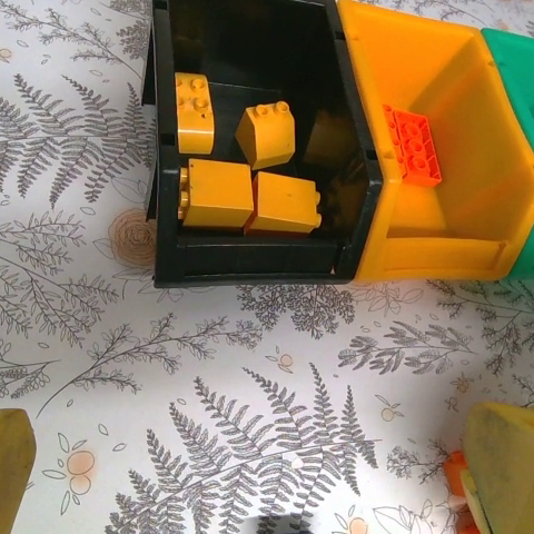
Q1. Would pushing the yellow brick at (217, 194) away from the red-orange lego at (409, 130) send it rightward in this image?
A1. No

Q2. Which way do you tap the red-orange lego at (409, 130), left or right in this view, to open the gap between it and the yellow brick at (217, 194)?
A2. Right

